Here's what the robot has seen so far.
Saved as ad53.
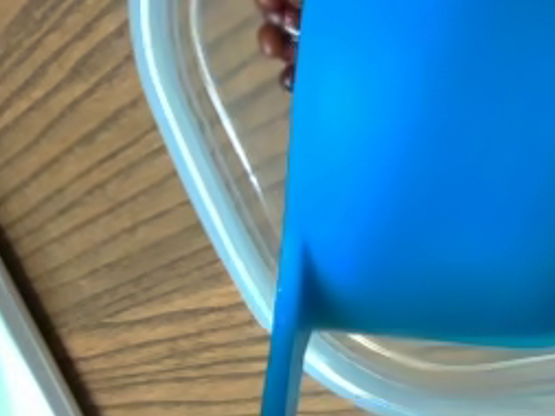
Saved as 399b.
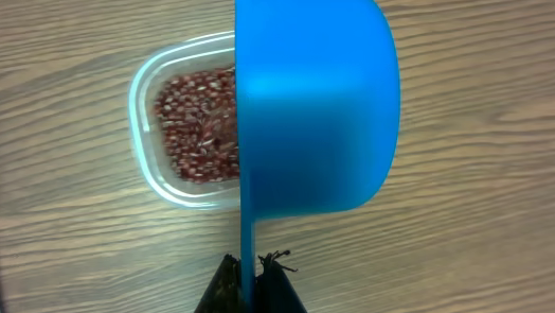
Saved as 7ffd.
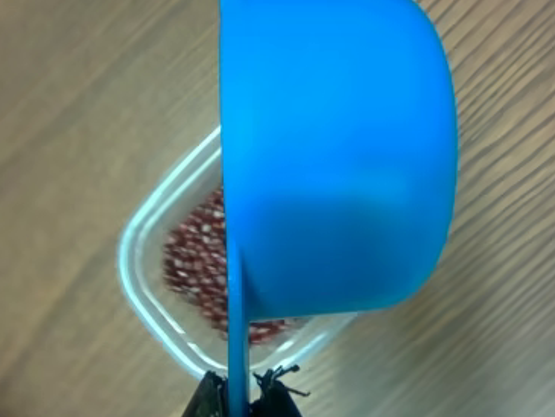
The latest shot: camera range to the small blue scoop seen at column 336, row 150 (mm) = 85
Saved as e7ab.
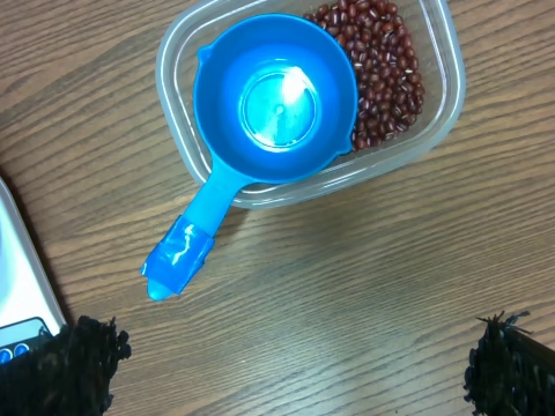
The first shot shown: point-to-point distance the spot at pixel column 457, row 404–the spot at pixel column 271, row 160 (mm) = 56
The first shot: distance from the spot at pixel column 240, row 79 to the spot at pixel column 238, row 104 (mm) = 4
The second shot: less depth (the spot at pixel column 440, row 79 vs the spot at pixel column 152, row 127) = spot at pixel column 152, row 127
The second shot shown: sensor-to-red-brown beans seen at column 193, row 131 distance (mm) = 256
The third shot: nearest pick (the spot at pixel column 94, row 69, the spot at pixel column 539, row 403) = spot at pixel column 539, row 403
